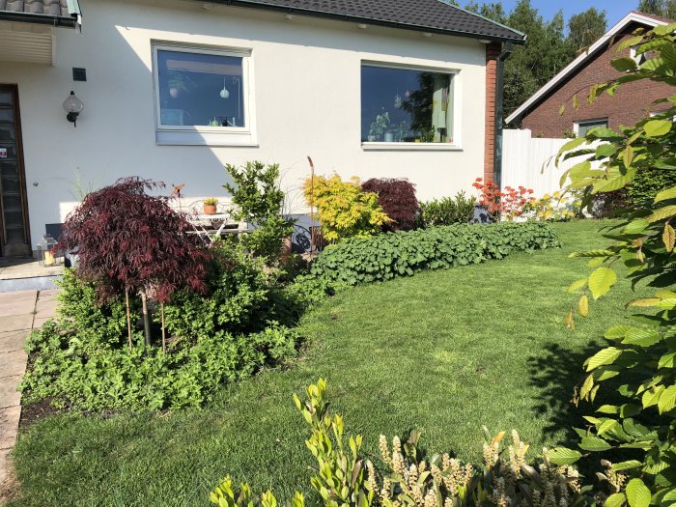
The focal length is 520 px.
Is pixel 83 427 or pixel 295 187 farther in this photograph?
pixel 295 187

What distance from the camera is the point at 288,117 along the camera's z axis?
9305 millimetres

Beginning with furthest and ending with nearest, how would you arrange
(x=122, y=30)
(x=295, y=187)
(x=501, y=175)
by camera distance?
(x=501, y=175)
(x=295, y=187)
(x=122, y=30)

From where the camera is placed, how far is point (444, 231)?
8.54 meters

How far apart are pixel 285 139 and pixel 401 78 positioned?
3.15 m

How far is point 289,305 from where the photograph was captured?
5.86 meters

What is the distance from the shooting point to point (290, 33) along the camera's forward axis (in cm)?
918

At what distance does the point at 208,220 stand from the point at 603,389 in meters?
6.14

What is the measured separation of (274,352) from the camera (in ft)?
15.0

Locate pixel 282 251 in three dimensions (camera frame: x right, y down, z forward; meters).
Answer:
(-0.77, -0.03, 7.28)

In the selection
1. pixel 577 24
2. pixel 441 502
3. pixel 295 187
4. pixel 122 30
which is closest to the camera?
pixel 441 502

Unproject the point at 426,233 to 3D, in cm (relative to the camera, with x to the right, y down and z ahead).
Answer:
(140, -32, 827)

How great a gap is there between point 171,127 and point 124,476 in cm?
674

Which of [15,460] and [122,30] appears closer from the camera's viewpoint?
[15,460]

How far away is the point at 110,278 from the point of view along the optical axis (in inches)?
168

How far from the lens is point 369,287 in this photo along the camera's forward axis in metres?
6.88

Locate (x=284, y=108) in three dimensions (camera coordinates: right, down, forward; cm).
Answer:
(-95, -256, 925)

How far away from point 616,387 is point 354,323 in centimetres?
251

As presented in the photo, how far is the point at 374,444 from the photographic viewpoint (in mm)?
3084

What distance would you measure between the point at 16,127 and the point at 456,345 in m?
7.06

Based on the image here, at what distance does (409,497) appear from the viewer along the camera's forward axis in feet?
6.04

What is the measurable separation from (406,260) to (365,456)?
4573 mm
